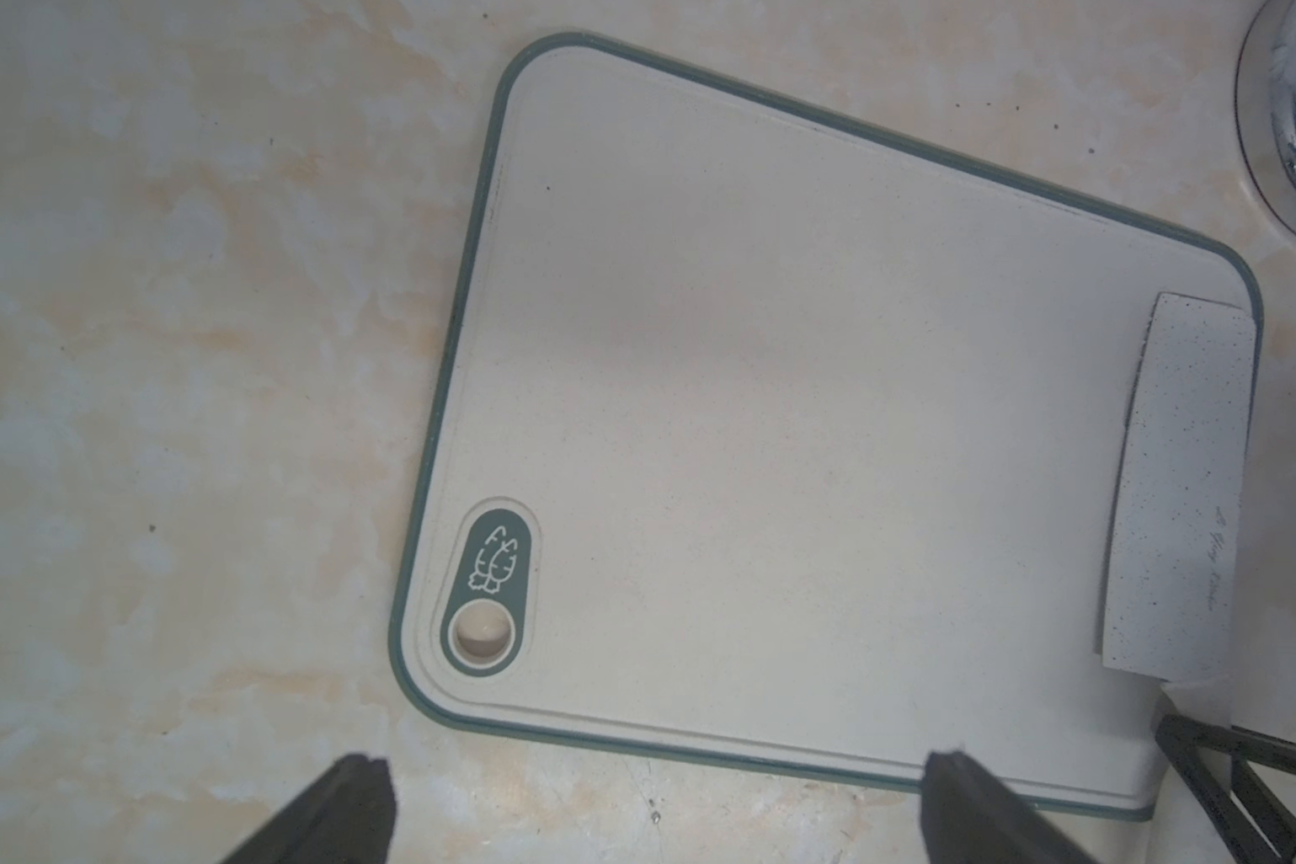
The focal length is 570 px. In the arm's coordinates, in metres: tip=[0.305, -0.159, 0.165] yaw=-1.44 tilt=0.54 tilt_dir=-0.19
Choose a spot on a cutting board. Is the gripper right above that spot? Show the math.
Cutting board: pixel (771, 439)
Going straight down, the gripper lands at: (561, 567)
Offset right in the image: about 0.095 m
Offset up in the image: about 0.051 m
Image right, in the arm's axes = (cos(yaw), sin(yaw)) = (cos(-1.44), sin(-1.44)) = (0.130, -0.991)
Image up, in the arm's axes = (-sin(yaw), cos(yaw)) = (0.991, 0.130)
Move = offset right * image right + offset up * image up = 0.095 * (0.130, -0.991) + 0.051 * (0.991, 0.130) = (0.063, -0.088) m
New position = tip + move = (0.305, -0.159) + (0.063, -0.088) = (0.368, -0.247) m
Distance to move = sqrt(0.063^2 + (-0.088)^2) = 0.108 m
Lined up (within 0.02 m)? 0.108 >= 0.02, so no
